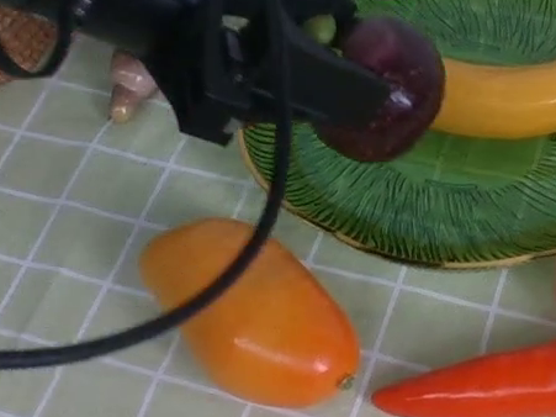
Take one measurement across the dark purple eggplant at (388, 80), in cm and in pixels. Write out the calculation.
True span ≈ 6.5 cm
Edge pixels: (365, 162), (405, 22)
Span in the image = √((405 − 365)² + (162 − 22)²) = 146 px
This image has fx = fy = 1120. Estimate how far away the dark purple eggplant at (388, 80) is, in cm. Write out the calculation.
Distance from the camera = focal length × true span / span in the image = 1120 × 6.5 / 146 = 49.9 cm
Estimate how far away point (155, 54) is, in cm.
42.1
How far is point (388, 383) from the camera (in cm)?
51.9
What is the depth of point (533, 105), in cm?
56.6
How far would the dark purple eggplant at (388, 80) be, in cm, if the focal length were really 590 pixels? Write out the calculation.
Distance from the camera = focal length × true span / span in the image = 590 × 6.5 / 146 = 26.3 cm
